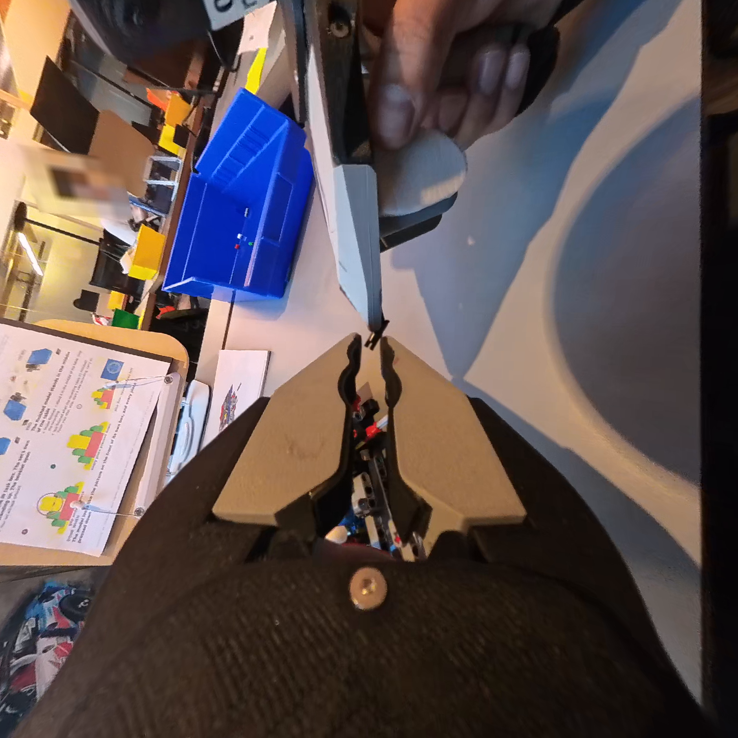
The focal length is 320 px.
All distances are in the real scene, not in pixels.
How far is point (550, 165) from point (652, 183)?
5.2 centimetres

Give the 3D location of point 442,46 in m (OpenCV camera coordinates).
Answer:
(0.027, -0.117, 0.114)

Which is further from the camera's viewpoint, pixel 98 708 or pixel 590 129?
pixel 590 129

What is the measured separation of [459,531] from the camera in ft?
0.20

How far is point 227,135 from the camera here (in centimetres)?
41.8

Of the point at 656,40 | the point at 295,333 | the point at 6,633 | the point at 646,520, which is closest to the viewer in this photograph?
the point at 646,520

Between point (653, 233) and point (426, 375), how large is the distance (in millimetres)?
116

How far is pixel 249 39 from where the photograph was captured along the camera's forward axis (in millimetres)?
437

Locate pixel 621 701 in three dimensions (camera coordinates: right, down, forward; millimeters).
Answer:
(32, 42, 39)

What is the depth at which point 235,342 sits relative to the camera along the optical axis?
51.7 centimetres

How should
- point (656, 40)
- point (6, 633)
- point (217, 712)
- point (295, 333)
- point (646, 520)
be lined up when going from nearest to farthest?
point (217, 712) < point (646, 520) < point (656, 40) < point (295, 333) < point (6, 633)

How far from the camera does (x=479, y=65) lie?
136mm

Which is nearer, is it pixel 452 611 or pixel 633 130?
pixel 452 611

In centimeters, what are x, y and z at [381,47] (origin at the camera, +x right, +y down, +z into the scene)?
(0.4, -11.5, 11.3)

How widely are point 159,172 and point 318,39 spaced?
2.13m

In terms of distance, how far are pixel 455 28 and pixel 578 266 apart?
0.11m

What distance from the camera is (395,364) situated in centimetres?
11.0

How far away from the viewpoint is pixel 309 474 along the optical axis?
72 millimetres

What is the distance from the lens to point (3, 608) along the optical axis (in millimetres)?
423

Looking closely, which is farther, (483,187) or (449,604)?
(483,187)

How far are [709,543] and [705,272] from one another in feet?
0.31

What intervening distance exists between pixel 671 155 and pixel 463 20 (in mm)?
99

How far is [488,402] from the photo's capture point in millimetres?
169
